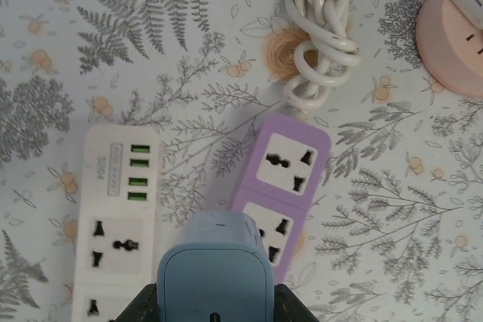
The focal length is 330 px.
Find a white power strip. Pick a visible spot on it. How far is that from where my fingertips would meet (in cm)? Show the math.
Where the fingertips would meet: pixel (215, 301), depth ≈ 9.5 cm
White power strip: pixel (116, 236), depth ≈ 21.1 cm
Forward = object depth − fingertip depth = 21.1 − 9.5 = 11.6 cm
Right of the fingertips ≈ -6.1 cm
Down from the fingertips ≈ 0.1 cm
Distance = √(forward² + right² + down²) = √(11.6² + (-6.1)² + 0.1²) = 13.1 cm
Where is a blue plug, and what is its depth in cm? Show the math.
Pixel: (215, 271)
Edge pixels: (158, 288), (273, 288)
Apparent size = 273 − 158 = 115 px
True size ≈ 2.8 cm
Depth = focal length × true size ÷ apparent size = 330 × 2.8 ÷ 115 = 8.0 cm
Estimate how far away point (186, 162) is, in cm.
24.8
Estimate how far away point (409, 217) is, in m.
0.253
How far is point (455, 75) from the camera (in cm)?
24.7
